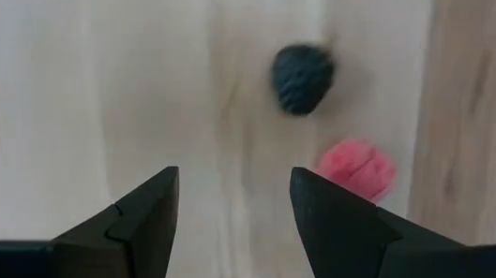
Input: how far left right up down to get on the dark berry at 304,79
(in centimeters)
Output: Right: 2.2 centimeters, then up: 3.5 centimeters.
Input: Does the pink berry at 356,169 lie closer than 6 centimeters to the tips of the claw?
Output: Yes.
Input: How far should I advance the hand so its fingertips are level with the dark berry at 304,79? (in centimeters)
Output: 1.2 centimeters.
